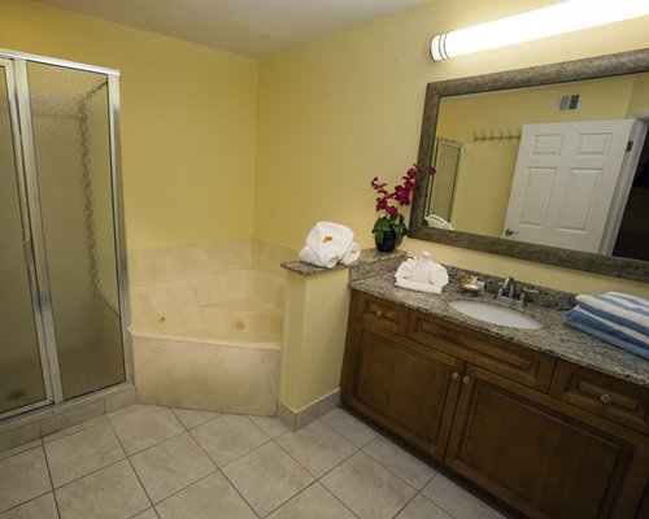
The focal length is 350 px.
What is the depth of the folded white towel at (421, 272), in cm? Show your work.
Edges: (394, 276), (449, 276)
True size ≈ 28.3 cm
Apparent size = 449 - 394 = 55 px
Depth = focal length · true size / apparent size = 350 · 28.3 / 55 = 180.1 cm
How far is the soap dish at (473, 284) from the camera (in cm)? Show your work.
Edges: (460, 282), (484, 286)
True size ≈ 12.3 cm
Apparent size = √((484 - 460)² + (286 - 282)²) = 24 px
Depth = focal length · true size / apparent size = 350 · 12.3 / 24 = 179.4 cm
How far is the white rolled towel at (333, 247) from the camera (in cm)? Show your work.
Edges: (299, 252), (361, 251)
True size ≈ 31.2 cm
Apparent size = √((361 - 299)² + (252 - 251)²) = 62 px
Depth = focal length · true size / apparent size = 350 · 31.2 / 62 = 176.1 cm
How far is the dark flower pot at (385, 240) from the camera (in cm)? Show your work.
Edges: (375, 241), (398, 241)
True size ≈ 13.5 cm
Apparent size = 398 - 375 = 23 px
Depth = focal length · true size / apparent size = 350 · 13.5 / 23 = 205.4 cm
